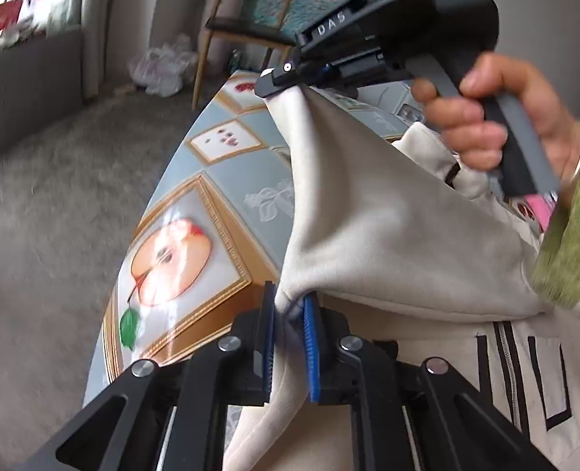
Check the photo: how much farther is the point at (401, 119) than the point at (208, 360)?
roughly 416 mm
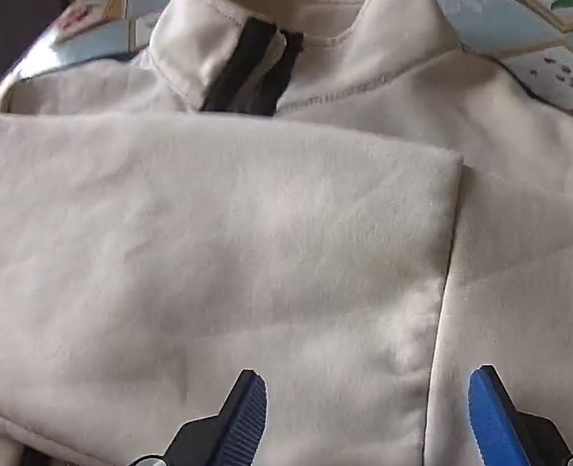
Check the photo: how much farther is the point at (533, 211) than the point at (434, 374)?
roughly 21 mm
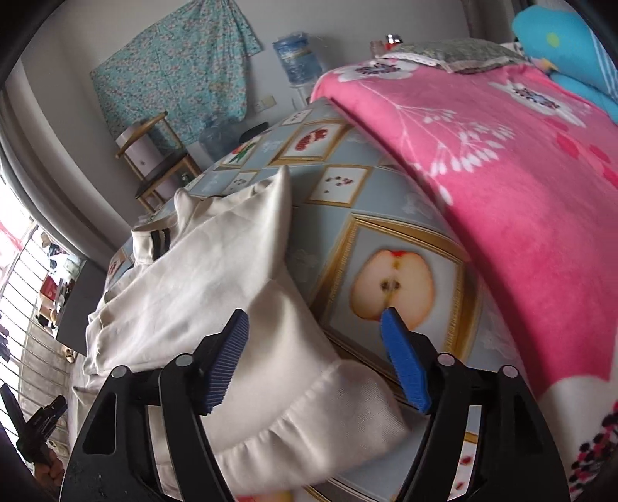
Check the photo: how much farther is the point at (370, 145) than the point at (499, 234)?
roughly 115 mm
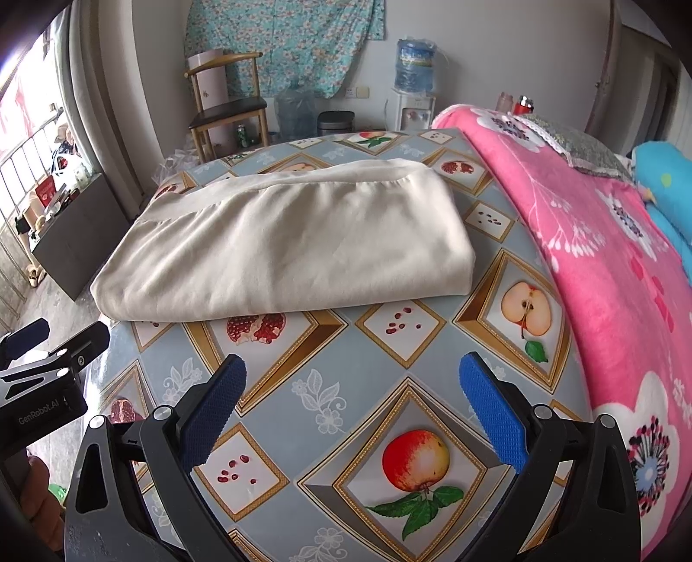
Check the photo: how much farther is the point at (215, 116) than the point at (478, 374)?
roughly 896 mm
